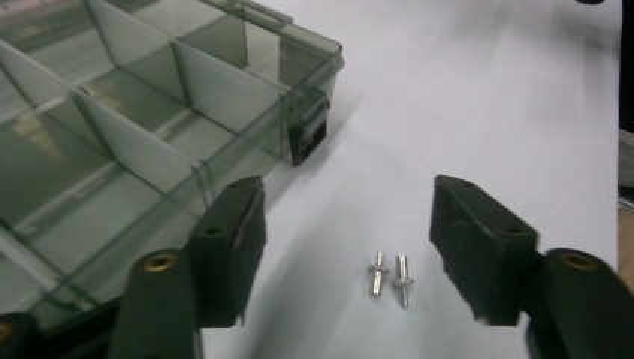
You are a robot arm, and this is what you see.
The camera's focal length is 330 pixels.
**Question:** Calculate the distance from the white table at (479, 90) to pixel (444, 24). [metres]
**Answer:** about 0.091 metres

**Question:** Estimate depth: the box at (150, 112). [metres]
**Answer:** about 0.157 metres

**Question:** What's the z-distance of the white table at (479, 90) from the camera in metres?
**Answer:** about 0.224 metres

